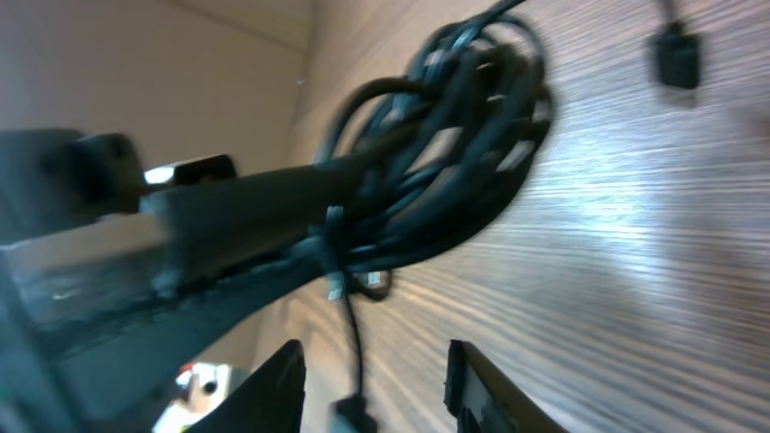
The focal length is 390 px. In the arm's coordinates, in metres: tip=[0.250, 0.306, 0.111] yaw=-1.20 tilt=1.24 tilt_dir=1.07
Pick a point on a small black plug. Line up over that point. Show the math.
Small black plug: at (677, 59)
Where the gripper would land: (661, 363)
Error right in the image ≈ 0.036 m
Error up in the image ≈ 0.117 m
Image right, in the arm's axes = (cos(yaw), sin(yaw)) = (cos(-1.20), sin(-1.20)) = (0.362, -0.932)
Image up, in the arm's axes = (-sin(yaw), cos(yaw)) = (0.932, 0.362)
Move = error right × image right + error up × image up = 0.036 × (0.362, -0.932) + 0.117 × (0.932, 0.362) = (0.122, 0.009) m
Goal = tip + move = (0.250, 0.306) + (0.122, 0.009) = (0.372, 0.315) m
Length of the move = √(0.122² + 0.009²) = 0.122 m
Lined up already (within 0.02 m)? 0.122 ≥ 0.02, so no
